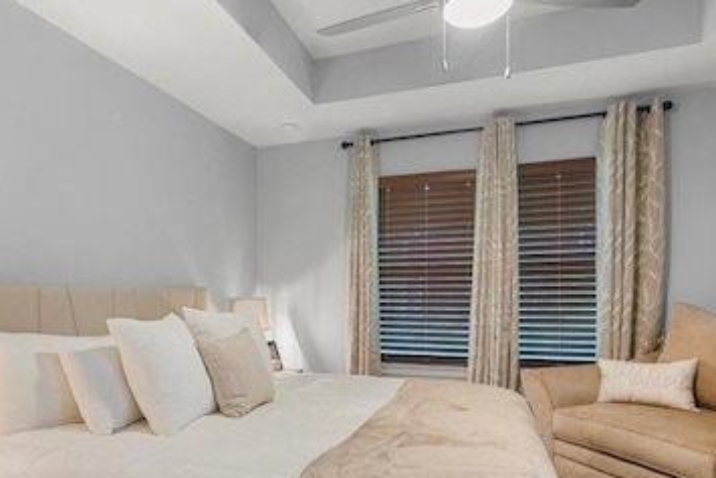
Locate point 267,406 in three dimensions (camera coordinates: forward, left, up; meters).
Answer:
(2.32, 0.43, -0.77)

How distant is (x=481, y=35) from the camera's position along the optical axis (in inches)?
139

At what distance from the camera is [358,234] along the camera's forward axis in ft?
14.5

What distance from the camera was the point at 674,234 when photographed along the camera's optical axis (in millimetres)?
3985

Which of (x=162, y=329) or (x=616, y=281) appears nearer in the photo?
(x=162, y=329)

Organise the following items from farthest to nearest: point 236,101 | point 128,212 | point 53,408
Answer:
point 236,101
point 128,212
point 53,408

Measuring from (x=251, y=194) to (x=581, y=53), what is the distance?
2642 millimetres

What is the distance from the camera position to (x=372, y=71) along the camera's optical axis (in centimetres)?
376

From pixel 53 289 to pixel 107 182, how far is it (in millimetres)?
810

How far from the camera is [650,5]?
335 centimetres

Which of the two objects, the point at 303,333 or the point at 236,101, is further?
the point at 303,333

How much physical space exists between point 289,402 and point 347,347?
1947 mm

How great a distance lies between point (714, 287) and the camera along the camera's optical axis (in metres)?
3.91

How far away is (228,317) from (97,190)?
1015mm

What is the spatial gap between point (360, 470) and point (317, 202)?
10.8 ft

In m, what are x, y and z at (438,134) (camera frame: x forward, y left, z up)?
(4.44, -0.59, 0.83)

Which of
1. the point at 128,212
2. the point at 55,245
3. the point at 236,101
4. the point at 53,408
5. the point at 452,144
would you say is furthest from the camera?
the point at 452,144

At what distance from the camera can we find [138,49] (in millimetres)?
2764

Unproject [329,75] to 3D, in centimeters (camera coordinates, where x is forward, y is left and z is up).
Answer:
(382, 24, 116)

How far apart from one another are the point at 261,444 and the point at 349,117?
2.95 m

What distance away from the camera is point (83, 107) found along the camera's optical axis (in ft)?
8.60

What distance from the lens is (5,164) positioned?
2121 millimetres

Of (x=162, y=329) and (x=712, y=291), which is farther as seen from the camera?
(x=712, y=291)
